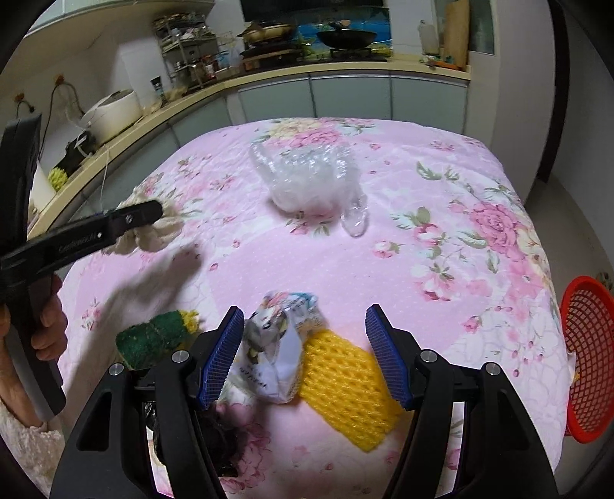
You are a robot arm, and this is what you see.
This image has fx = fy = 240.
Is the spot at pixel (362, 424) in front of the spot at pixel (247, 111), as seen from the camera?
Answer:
Yep
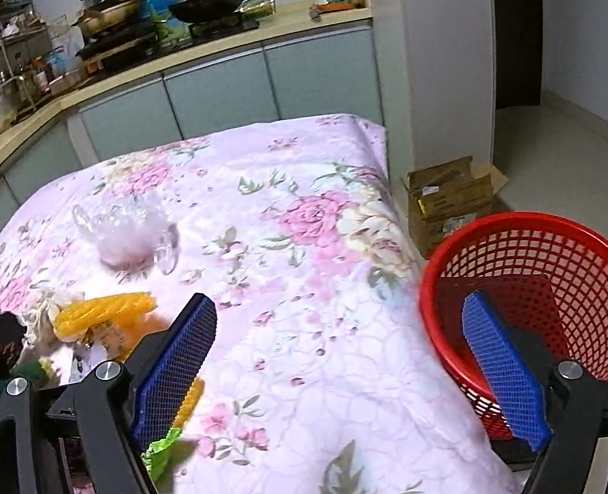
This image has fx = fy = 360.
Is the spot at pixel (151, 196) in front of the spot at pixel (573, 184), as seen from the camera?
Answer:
Yep
